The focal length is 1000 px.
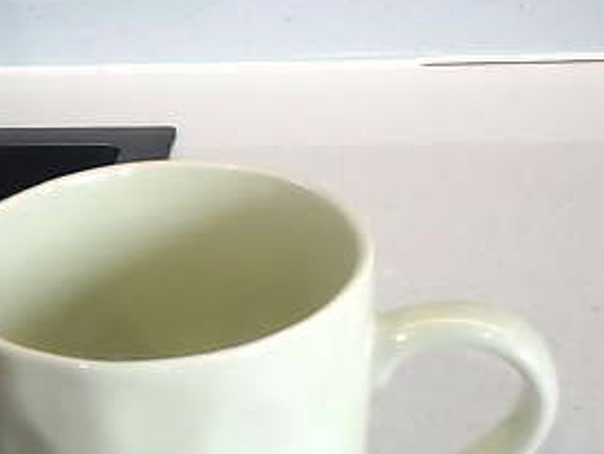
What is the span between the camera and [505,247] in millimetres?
399

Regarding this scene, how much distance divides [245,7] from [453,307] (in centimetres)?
40.4

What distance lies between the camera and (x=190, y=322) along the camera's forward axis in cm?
26.2

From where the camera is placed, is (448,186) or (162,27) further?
(162,27)

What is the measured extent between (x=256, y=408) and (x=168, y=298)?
8.4 centimetres

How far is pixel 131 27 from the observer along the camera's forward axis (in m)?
0.59

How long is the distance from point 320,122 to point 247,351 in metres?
0.35

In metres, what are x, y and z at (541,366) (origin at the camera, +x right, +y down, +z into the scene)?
(0.048, 0.028, 0.208)

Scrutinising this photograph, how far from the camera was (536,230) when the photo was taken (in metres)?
0.41

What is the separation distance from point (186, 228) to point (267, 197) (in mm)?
24

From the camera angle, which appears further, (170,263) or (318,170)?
(318,170)

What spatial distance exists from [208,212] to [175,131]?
0.891 ft

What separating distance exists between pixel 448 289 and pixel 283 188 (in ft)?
0.48

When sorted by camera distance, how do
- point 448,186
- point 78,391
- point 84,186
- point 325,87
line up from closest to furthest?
point 78,391 → point 84,186 → point 448,186 → point 325,87

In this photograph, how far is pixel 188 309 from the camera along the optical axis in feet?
0.85

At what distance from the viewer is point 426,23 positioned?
1.924 feet

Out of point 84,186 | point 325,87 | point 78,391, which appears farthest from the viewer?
point 325,87

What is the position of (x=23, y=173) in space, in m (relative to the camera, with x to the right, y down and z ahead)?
(-0.137, -0.026, 0.485)

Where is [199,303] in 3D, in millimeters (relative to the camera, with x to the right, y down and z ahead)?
(-26, 20, 258)

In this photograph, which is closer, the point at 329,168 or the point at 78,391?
the point at 78,391

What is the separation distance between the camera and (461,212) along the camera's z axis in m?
0.43

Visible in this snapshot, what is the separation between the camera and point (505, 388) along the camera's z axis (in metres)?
0.32

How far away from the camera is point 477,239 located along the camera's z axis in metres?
0.41
